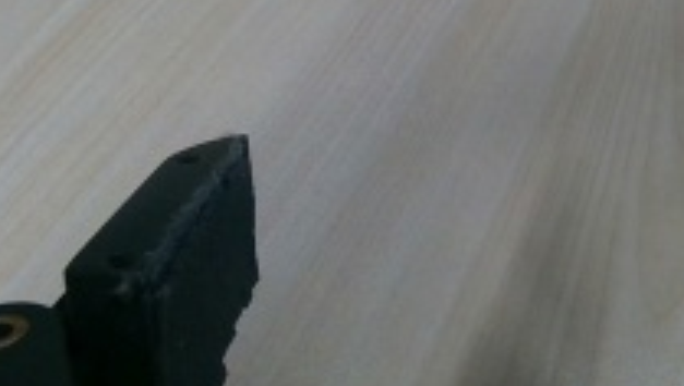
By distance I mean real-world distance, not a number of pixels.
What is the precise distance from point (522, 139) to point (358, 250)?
0.158 feet

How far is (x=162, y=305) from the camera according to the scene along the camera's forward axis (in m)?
0.071

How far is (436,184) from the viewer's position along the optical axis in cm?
15.9

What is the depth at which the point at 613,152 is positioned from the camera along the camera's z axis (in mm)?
163

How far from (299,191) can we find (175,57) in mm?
51

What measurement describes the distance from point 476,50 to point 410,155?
38 millimetres

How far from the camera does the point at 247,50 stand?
18.1 centimetres

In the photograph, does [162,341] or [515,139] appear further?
[515,139]

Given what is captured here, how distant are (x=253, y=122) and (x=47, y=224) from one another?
0.159 feet

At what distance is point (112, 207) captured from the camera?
15.8 cm

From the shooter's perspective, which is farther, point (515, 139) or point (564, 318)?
point (515, 139)

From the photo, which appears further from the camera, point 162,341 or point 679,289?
point 679,289

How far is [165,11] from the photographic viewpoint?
0.189 meters

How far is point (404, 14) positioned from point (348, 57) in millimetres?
21

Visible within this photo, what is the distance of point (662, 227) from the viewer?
0.152m

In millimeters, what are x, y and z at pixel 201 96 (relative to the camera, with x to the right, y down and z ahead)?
(-33, -23, 174)

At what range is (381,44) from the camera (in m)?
0.181

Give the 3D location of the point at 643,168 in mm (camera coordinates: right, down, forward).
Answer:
(71, -6, 161)

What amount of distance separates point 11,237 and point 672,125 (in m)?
0.152

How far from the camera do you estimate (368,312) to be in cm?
14.5

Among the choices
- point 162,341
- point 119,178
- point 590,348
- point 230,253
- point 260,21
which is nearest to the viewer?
point 162,341

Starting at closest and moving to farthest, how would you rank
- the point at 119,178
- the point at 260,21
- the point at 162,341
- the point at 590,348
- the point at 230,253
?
the point at 162,341
the point at 230,253
the point at 590,348
the point at 119,178
the point at 260,21

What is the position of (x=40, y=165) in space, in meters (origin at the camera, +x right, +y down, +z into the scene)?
(-0.066, -0.007, 0.164)
